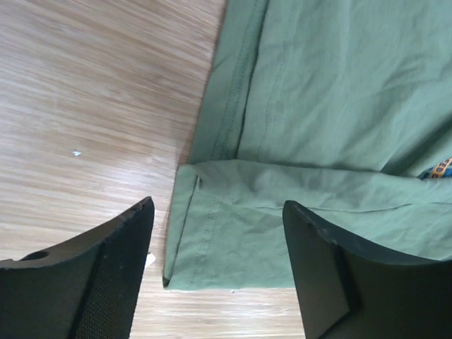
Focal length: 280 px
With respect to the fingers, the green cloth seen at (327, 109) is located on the right.
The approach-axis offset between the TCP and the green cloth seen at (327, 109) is 79mm.
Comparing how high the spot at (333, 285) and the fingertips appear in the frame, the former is lower.
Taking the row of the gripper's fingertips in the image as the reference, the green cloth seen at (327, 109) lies above it.
